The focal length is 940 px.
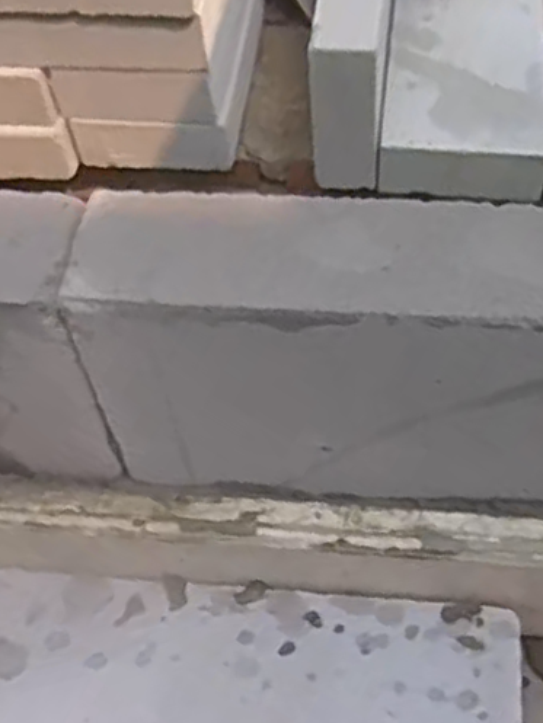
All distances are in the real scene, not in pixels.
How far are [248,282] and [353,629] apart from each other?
0.831 feet

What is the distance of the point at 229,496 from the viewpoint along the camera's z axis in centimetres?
58.4

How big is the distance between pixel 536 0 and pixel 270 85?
370mm

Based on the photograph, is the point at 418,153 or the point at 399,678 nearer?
the point at 399,678

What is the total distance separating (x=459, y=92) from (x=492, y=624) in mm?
780

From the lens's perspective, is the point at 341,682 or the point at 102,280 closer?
the point at 102,280

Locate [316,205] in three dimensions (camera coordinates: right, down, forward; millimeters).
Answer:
(23, -77, 478)

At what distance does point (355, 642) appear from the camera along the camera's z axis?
0.580 metres

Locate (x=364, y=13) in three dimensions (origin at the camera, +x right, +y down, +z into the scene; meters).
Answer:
(0.101, -0.375, 1.050)

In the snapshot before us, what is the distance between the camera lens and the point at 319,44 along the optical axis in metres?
1.035

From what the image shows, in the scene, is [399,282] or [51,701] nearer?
[399,282]

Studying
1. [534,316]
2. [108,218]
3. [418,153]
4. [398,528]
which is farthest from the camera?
[418,153]

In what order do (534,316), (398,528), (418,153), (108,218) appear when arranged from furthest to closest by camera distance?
(418,153), (398,528), (108,218), (534,316)

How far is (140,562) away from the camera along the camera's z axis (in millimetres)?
621

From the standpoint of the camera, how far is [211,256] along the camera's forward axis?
1.532ft

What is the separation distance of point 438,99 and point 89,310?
2.633 ft

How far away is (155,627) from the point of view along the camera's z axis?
23.52 inches

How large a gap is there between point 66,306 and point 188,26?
2.204 ft

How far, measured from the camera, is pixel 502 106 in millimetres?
1163

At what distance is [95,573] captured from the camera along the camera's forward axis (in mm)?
623

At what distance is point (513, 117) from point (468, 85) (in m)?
0.080

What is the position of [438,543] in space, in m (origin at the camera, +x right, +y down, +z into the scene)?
(0.100, 0.108, 0.553)

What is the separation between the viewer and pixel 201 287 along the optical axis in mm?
454
